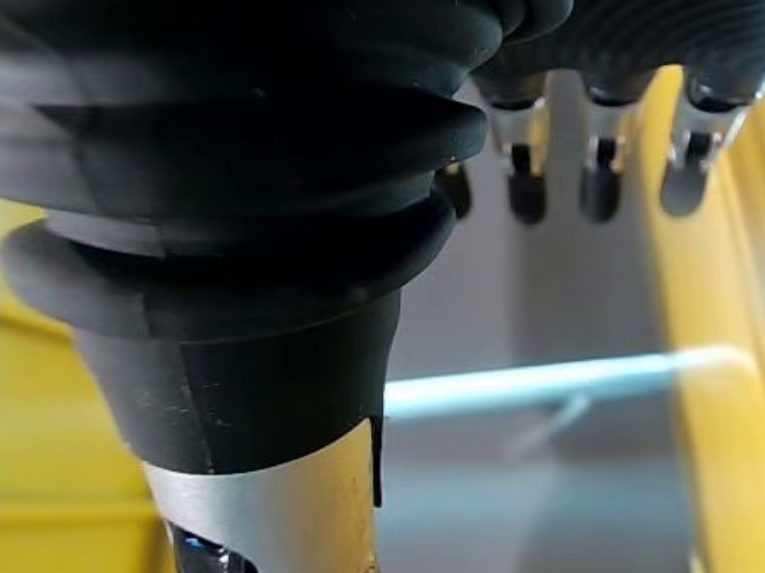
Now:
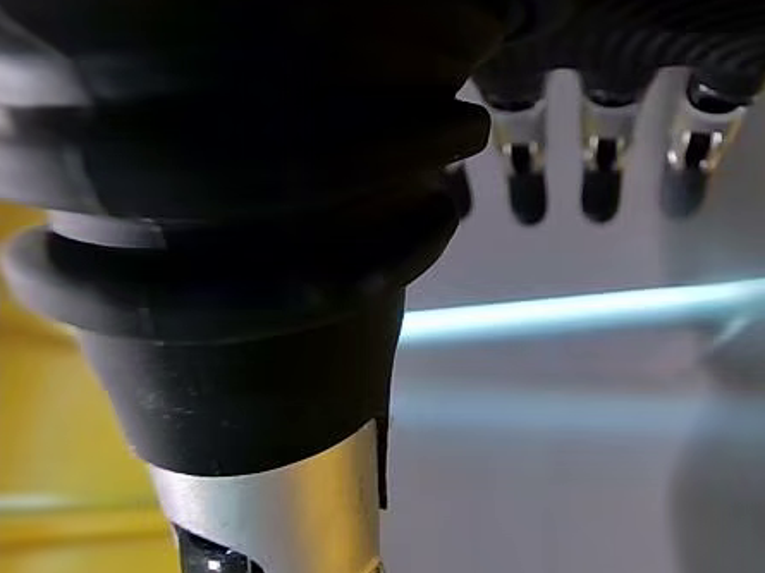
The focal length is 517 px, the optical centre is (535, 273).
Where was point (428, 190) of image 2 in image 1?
on the gripper
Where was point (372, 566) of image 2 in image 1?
on the gripper
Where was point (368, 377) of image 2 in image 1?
on the gripper
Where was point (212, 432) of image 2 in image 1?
on the gripper
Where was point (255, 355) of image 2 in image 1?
on the gripper
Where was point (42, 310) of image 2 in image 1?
on the gripper
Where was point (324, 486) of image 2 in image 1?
on the gripper
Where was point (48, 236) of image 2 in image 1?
on the gripper
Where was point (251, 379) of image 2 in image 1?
on the gripper
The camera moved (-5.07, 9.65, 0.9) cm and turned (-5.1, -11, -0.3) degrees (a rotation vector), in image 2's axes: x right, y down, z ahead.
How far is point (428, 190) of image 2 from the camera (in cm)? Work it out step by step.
In image 1: it moves with the camera, so can't triangulate
Depth ≈ 7.2 cm
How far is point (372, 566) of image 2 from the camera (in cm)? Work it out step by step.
In image 1: it moves with the camera, so can't triangulate
Depth ≈ 9.9 cm
